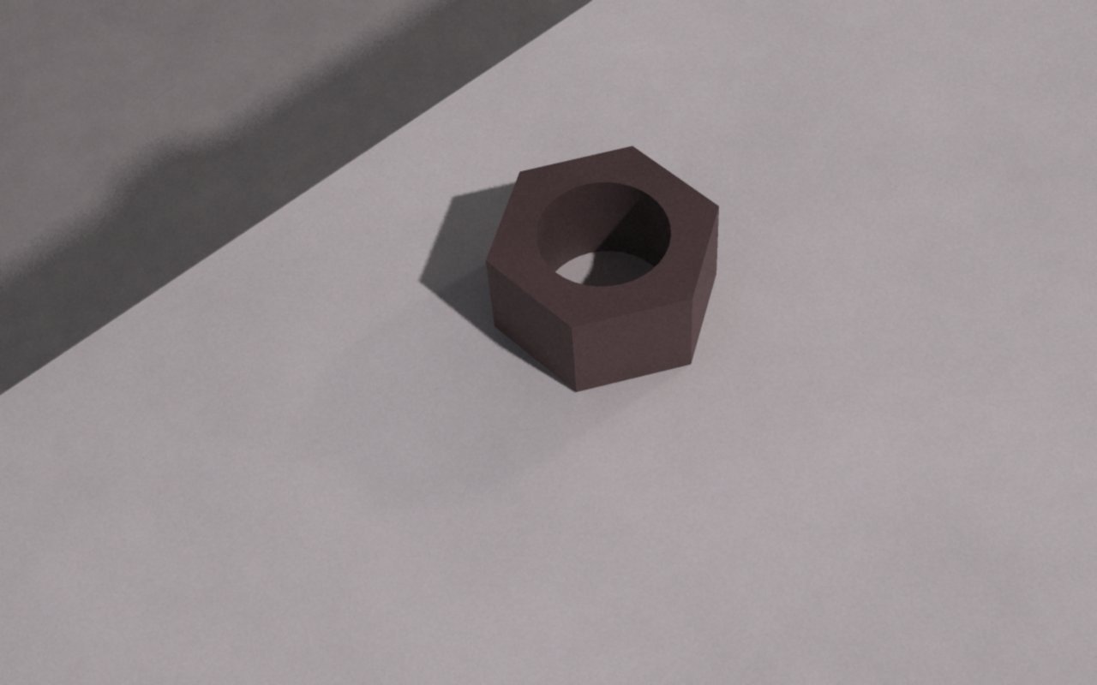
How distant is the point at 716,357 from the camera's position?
32.4 centimetres

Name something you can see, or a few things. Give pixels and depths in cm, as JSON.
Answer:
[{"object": "nut", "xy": [600, 220], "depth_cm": 33.3}]

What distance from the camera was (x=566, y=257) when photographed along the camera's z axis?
13.31 inches

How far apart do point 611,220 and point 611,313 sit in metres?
0.033

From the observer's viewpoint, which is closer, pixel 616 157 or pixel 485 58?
pixel 616 157

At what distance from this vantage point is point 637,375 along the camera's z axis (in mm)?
321

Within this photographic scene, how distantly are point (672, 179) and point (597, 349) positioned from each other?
0.037m

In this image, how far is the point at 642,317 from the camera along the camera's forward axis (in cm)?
30.7

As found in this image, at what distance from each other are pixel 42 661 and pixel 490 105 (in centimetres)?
14.7

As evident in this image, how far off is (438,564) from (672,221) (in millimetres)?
76

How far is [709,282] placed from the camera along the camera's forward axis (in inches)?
12.86

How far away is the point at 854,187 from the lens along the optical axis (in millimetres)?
347

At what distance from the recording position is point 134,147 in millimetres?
1456

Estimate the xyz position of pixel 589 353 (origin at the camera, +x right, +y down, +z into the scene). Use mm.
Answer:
(7, 2, 312)

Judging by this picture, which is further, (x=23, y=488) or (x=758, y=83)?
(x=758, y=83)

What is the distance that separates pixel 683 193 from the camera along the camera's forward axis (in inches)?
12.65

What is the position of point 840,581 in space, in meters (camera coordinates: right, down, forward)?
(0.050, 0.041, 0.295)

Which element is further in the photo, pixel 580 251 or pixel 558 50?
pixel 558 50
